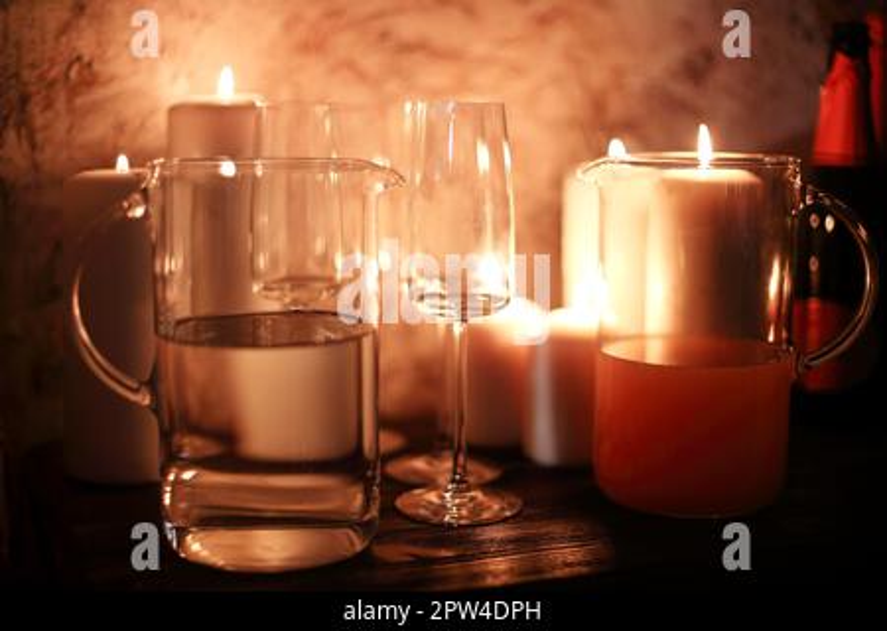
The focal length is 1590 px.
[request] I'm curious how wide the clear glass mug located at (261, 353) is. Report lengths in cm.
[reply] roughly 14.4 centimeters
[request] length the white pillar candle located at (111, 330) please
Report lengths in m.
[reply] Roughly 0.171 meters.
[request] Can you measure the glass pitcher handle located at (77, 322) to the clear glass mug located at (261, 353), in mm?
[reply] About 101 millimeters, straight-line.
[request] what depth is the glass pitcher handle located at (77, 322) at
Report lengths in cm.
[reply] 80.8 centimeters.
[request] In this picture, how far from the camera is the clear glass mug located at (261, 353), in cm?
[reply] The depth is 78.1 centimeters.
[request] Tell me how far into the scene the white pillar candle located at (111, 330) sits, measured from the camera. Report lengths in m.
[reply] Somewhere near 0.883 meters.
